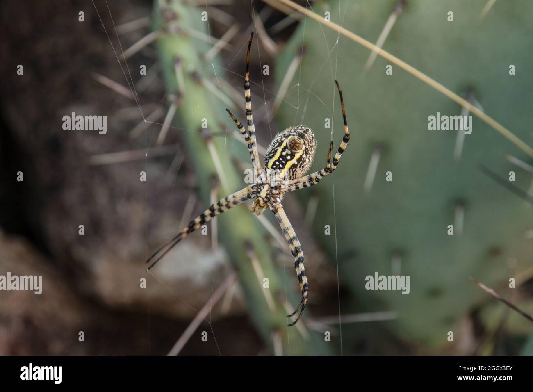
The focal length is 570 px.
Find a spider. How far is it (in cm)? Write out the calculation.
Pixel: (272, 181)
Opposite edges: (289, 326), (335, 80)
Apparent span = sqrt((335 - 289)^2 + (326 - 80)^2) = 250 px
Real span ≈ 6.7 cm
Distance = focal length * real span / apparent span = 570 * 6.7 / 250 = 15.3 cm
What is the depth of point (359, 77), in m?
0.152
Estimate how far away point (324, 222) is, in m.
0.169
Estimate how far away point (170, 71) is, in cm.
15.0
